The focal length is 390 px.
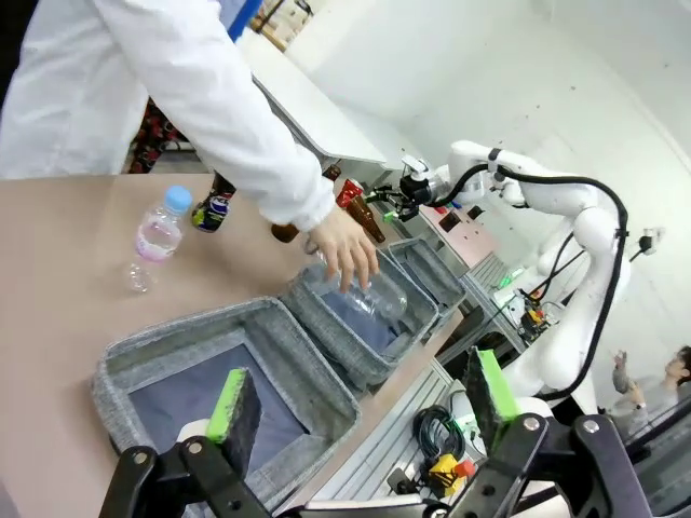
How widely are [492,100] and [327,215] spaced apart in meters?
3.263

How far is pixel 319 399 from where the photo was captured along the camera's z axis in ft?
1.740

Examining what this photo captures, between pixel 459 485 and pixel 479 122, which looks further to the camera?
pixel 479 122

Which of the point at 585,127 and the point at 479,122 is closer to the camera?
the point at 585,127

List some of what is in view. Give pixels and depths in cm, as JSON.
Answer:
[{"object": "white sleeve", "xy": [249, 130], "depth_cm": 46.1}]

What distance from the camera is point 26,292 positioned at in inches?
14.02

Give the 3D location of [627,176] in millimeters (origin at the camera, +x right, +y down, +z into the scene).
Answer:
(2447, -775, 2737)

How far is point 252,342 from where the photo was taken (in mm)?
557

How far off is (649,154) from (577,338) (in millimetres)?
2989

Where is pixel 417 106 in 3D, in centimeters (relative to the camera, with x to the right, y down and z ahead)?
(62.8, -142.7, 328.2)

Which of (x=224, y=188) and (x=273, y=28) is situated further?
(x=273, y=28)

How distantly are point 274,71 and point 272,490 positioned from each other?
1.711 meters

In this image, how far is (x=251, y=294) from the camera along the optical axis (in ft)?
2.103

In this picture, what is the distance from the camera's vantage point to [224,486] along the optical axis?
0.080 m

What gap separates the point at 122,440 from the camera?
0.311m

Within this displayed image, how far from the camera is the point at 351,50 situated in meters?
2.042

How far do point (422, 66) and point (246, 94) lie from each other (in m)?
2.720

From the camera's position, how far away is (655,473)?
77.36 inches
